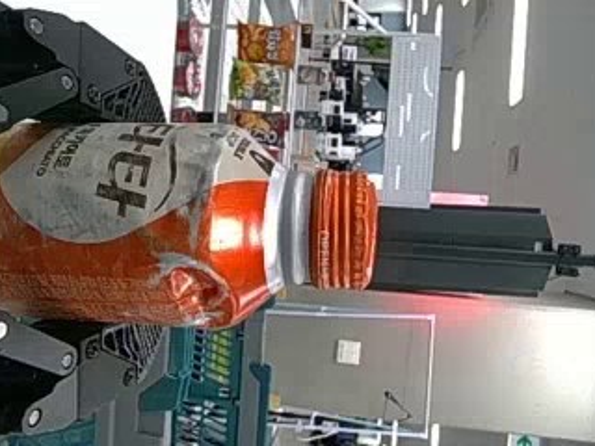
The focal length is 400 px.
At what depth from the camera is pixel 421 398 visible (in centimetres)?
215.0

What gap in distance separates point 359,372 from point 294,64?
1629mm

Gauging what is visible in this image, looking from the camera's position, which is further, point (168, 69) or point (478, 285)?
point (478, 285)

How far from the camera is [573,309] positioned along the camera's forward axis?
80.15 inches

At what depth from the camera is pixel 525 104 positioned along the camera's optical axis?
364.5cm

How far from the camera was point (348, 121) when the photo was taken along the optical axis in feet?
21.515

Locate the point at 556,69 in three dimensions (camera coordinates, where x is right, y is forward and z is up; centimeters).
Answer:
(211.5, 315.6, 125.2)

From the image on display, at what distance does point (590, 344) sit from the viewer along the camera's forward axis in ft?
6.592

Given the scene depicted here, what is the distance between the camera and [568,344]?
6.640ft

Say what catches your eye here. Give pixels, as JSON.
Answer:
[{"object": "orange bottle", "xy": [233, 238]}]

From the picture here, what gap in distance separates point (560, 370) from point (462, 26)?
5.417m

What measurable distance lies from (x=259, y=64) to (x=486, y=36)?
444.8 centimetres

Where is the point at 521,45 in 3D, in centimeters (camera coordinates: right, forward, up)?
(218.2, 378.7, 173.2)

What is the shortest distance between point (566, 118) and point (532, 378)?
203.1cm

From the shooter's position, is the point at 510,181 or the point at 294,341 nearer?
the point at 294,341

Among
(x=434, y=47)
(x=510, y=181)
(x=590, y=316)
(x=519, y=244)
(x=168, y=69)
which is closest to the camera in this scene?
(x=168, y=69)

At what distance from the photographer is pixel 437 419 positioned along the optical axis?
6.972 ft

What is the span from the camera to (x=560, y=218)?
286.9 centimetres
